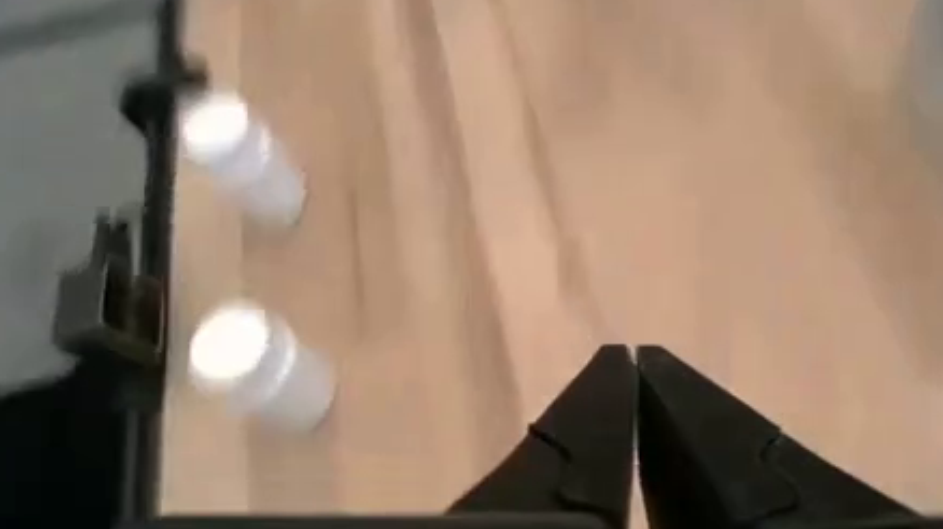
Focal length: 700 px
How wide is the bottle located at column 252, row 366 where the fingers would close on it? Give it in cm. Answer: 4.3 cm.
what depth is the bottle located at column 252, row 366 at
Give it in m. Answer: 0.296 m.
